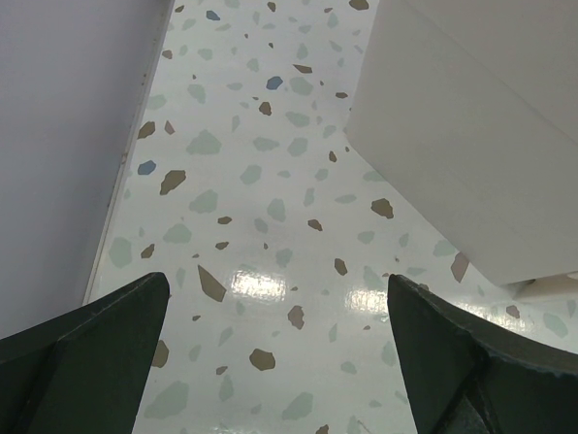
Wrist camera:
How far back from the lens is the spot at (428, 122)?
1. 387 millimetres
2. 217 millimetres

2

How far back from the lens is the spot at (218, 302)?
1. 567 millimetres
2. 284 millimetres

2

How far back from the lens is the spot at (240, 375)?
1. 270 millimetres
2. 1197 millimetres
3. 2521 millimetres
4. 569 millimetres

1

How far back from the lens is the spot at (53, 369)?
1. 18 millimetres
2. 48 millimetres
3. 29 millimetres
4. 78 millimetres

4

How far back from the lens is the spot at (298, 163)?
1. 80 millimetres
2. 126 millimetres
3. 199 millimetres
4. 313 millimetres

4

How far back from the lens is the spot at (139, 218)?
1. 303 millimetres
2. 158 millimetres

1

